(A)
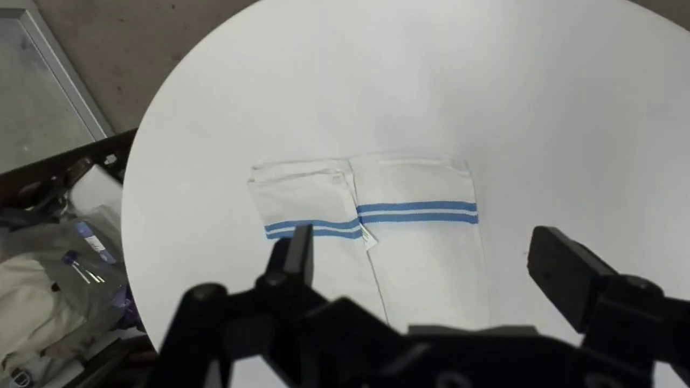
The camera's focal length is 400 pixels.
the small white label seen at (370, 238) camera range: 49.4 cm
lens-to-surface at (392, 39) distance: 40.3 cm
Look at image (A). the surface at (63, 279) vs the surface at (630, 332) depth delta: 76.0 cm
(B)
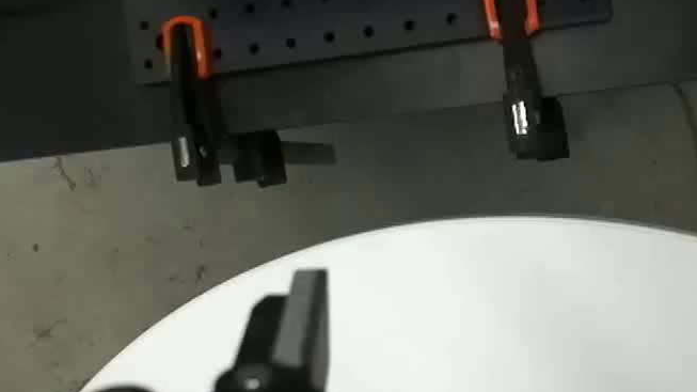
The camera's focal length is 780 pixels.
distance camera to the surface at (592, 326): 46.4 cm
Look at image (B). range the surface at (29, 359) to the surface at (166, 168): 48.7 cm
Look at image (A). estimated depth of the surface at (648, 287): 11.6 cm
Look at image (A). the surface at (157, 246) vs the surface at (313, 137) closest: The surface at (313, 137)
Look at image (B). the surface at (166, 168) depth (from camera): 142.7 cm
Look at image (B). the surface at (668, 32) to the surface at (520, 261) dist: 16.4 cm
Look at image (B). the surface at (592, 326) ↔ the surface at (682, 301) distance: 5.4 cm
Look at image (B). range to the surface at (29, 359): 155.5 cm
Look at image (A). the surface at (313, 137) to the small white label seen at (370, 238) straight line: 14.3 cm
